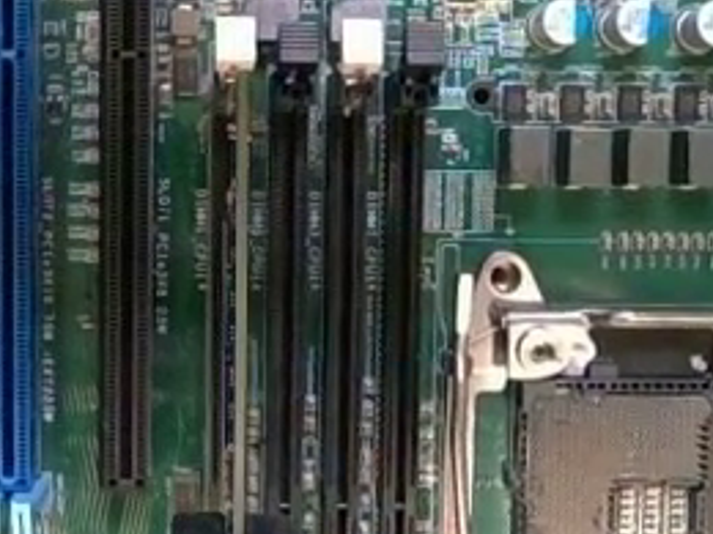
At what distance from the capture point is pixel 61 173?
0.609 feet

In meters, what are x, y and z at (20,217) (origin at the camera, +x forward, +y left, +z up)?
(0.178, 0.057, 0.008)

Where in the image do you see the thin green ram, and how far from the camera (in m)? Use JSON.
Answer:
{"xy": [228, 316], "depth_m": 0.191}

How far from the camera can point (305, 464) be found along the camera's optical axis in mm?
196

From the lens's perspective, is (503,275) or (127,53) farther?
(503,275)

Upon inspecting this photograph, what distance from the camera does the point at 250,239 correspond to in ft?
0.629

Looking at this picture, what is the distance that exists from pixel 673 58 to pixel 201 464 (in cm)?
11.1

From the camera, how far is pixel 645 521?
0.687 ft

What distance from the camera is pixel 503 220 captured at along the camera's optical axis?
0.659ft

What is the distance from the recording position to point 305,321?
0.194 meters

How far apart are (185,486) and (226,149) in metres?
0.061

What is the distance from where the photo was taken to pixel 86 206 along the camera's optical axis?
18.7 centimetres

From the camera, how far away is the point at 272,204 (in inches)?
7.53

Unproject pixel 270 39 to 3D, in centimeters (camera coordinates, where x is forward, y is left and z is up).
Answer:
(18.7, 1.5, 3.9)

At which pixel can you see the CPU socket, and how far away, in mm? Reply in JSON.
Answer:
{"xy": [656, 507], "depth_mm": 210}

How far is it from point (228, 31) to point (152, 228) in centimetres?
3.9

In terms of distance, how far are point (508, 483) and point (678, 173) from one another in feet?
0.205

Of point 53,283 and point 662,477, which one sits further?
point 662,477
